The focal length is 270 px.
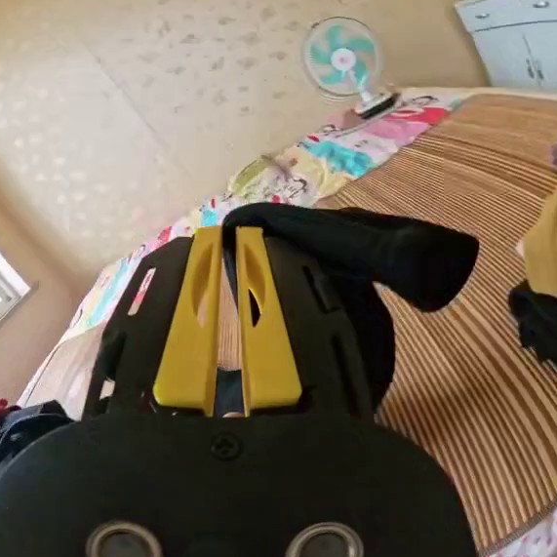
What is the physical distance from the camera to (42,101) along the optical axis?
1.130m

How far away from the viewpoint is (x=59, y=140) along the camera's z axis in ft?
4.271

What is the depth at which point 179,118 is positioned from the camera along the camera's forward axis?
1.381m

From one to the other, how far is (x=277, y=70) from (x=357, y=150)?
81.9 centimetres

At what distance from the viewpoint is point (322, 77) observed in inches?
46.65

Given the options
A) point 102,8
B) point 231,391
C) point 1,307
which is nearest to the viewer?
point 231,391

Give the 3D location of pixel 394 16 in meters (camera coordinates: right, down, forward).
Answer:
(0.846, -1.574, 1.144)

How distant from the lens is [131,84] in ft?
4.003

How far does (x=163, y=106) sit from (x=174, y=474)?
5.900ft

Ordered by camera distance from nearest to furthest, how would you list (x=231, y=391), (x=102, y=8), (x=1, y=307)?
(x=231, y=391) → (x=102, y=8) → (x=1, y=307)

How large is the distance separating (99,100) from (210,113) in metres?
0.755

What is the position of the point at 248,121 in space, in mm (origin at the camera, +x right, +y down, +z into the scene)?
(-156, -936, 1452)

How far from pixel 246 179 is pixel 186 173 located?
19.04 inches

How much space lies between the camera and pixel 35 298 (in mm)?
1562

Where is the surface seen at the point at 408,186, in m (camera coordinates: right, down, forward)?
(0.364, -0.235, 0.686)

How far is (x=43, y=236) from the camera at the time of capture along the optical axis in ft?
5.379

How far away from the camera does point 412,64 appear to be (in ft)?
4.324

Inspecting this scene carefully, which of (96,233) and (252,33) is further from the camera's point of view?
(96,233)

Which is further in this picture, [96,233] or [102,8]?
[96,233]

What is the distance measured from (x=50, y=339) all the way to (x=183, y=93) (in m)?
2.000

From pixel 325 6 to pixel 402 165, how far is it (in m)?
1.302

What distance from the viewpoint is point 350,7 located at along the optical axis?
1118 mm
